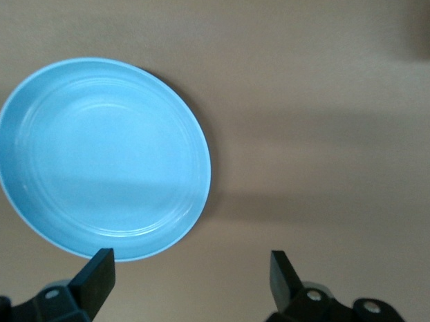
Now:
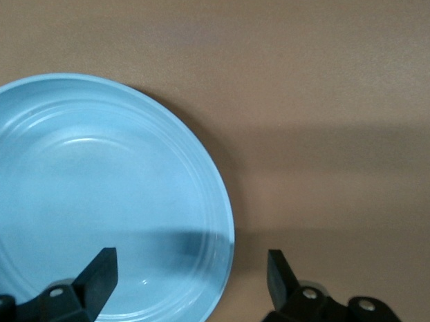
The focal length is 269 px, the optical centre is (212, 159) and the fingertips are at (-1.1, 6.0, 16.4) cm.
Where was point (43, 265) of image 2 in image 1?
[70, 194]
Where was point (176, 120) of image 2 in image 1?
[176, 96]
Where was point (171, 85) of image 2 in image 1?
[174, 70]
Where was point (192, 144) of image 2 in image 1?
[187, 115]
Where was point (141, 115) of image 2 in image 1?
[151, 91]
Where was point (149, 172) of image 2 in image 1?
[154, 131]
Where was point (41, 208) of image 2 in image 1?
[71, 152]
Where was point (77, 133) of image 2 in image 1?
[102, 99]
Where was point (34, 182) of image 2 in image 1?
[67, 133]
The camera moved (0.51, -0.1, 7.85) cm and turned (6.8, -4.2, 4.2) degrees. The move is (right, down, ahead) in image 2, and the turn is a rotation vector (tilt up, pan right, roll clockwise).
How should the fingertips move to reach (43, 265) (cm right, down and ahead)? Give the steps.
In image 1: (70, 194)
Lens distortion: small
Corrected for the turn = (70, 194) rotated by (-6.8, 4.2, -4.2) degrees = (95, 235)
Parallax in x = 95 - 43 = 52 px
Pixels from centre = 95 - 212 = -117 px
Depth = (focal length * move right - pixels from centre * move ahead) / parallax = (269 * 0.51 - (-117) * 7.85) / 52 = (137.19 - (-918.45)) / 52 = 1055.64 / 52 = 20.3 cm
Right of the camera ~ -12.9 cm
Down from the camera ~ 8.2 cm
From the fingertips = (right, down, depth) - fingertips = (-12.9, 8.2, 20.3) - (-1.1, 6.0, 16.4) = (-11.8, 2.2, 3.9) cm
Between the fingers? no
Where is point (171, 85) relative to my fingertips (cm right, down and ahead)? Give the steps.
In image 1: (174, 70)
Lens distortion: small
Corrected for the turn = (174, 70) rotated by (-6.8, 4.2, -4.2) degrees = (190, 107)
Parallax in y = 107 - 85 = 22 px
Pixels from centre = 107 - 159 = -52 px
Depth = (focal length * move down - pixels from centre * move ahead) / parallax = (269 * (-0.1) - (-52) * 7.85) / 22 = (-26.9 - (-408.2)) / 22 = 381.3 / 22 = 17.3 cm
Right of the camera = (x - centre x) * depth / focal length = (171 - 212) * 17.3 / 269 = -2.6 cm
Down from the camera = (y - centre y) * depth / focal length = (85 - 159) * 17.3 / 269 = -4.8 cm
From the fingertips = (right, down, depth) - fingertips = (-2.6, -4.8, 17.3) - (-1.1, 6.0, 16.4) = (-1.5, -10.8, 0.9) cm
Between the fingers? no
